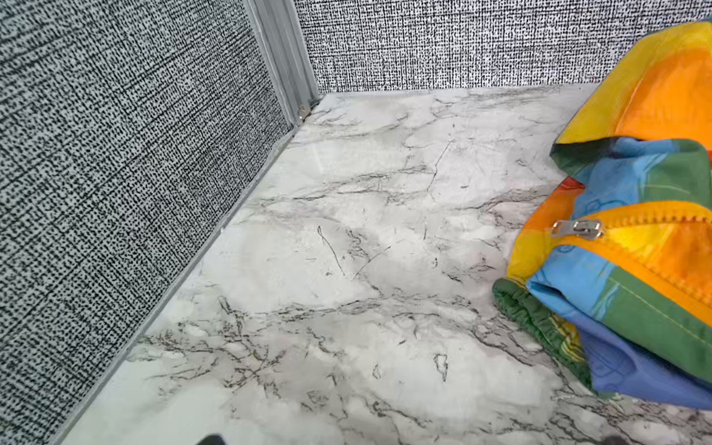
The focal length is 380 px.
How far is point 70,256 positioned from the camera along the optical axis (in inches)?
12.85

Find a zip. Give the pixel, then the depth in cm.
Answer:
(579,229), 17.5 cm

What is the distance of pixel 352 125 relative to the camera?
0.451m

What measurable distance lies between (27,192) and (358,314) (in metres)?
0.244

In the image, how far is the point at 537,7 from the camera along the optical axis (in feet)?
1.382

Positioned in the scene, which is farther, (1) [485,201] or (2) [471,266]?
(1) [485,201]

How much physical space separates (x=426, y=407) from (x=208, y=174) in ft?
1.134

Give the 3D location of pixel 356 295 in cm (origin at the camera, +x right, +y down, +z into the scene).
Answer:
(0.3, 4.8, 27.1)

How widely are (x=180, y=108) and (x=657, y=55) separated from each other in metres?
0.408

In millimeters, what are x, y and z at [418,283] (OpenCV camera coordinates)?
(45, 41, 264)

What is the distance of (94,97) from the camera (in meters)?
0.340

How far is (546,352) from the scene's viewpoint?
206 millimetres

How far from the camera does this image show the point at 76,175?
329 millimetres

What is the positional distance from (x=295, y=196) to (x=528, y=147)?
0.225 meters

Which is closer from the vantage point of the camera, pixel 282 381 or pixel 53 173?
pixel 282 381

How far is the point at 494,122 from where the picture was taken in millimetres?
385

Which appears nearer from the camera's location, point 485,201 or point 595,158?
point 595,158

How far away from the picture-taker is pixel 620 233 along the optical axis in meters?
0.161
